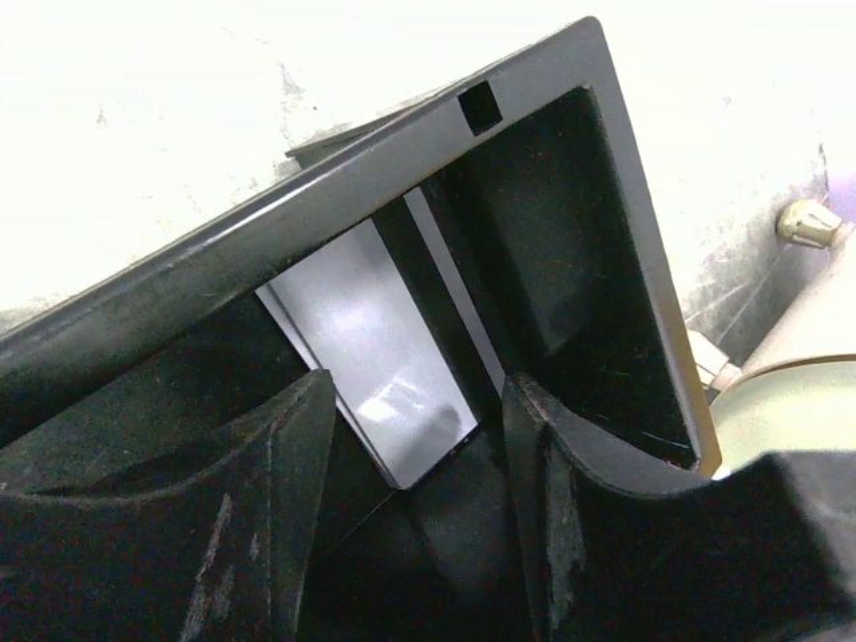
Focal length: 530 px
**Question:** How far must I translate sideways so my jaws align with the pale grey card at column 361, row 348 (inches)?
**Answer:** 0.8 in to the left

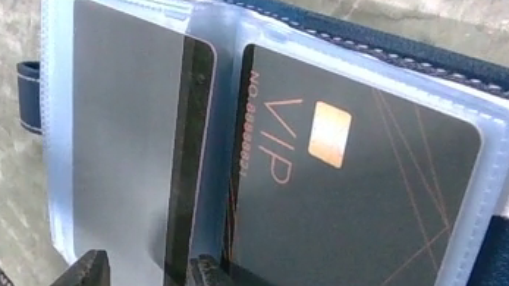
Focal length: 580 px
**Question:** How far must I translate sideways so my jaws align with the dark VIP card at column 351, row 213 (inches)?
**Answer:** 1.4 in to the right

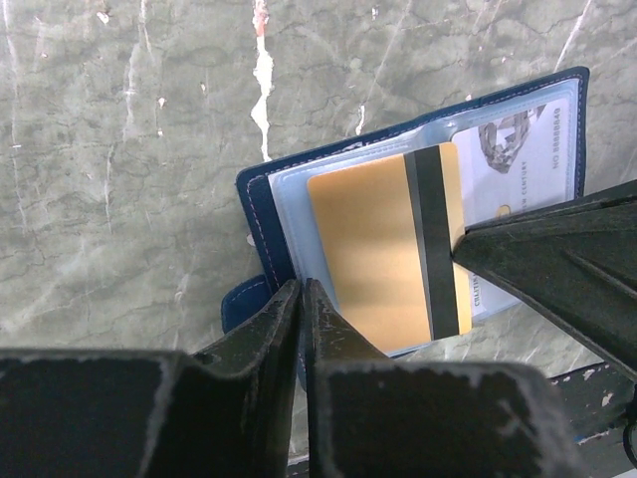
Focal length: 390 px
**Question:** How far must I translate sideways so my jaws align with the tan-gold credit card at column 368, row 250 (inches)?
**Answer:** 0.7 in to the right

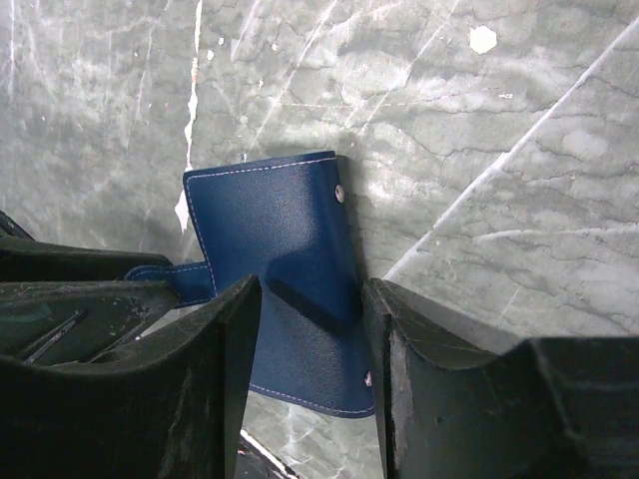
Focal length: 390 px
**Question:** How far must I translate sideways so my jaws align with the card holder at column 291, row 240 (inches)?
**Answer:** 0.4 in to the left

